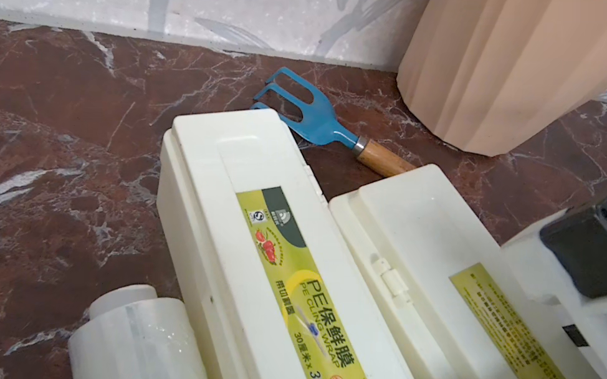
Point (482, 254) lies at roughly 28cm from the camera.
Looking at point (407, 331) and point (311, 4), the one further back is point (311, 4).
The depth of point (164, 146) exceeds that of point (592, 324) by 5cm.
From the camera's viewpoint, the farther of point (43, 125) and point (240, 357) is point (43, 125).
